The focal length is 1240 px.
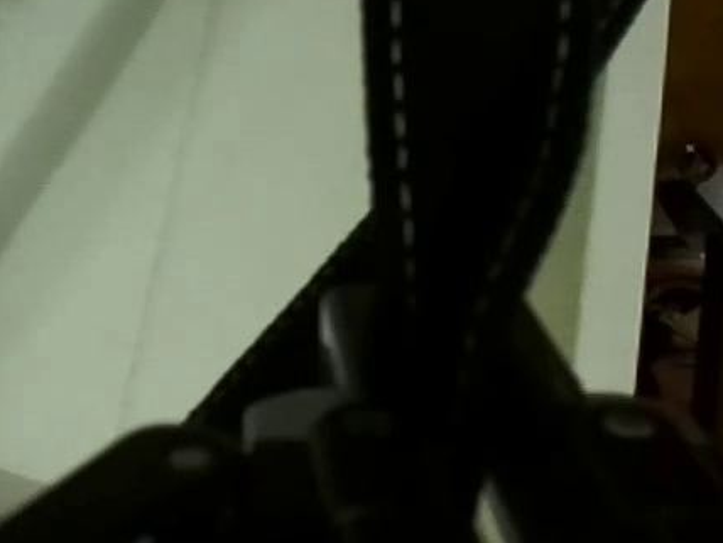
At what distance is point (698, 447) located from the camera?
0.433 ft

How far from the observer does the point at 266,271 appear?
0.357m

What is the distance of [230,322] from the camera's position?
34.0 centimetres

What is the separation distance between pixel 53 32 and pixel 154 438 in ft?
0.582

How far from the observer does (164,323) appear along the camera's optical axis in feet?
1.030

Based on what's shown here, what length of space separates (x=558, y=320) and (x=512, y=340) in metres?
0.311

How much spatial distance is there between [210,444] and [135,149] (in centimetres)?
19.2

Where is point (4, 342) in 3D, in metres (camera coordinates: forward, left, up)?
(0.262, 0.078, -0.016)

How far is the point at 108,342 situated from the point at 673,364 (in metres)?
3.026

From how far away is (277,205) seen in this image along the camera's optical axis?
364 millimetres

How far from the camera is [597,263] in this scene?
474 mm

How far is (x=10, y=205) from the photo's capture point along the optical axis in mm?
263

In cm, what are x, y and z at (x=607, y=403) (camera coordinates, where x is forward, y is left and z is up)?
(13.6, -2.5, -1.4)

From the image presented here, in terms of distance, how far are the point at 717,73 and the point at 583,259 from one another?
1967mm

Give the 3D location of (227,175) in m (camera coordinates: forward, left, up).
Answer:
(0.340, 0.037, 0.027)

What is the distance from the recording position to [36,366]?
27.0 centimetres

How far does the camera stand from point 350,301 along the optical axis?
6.36 inches
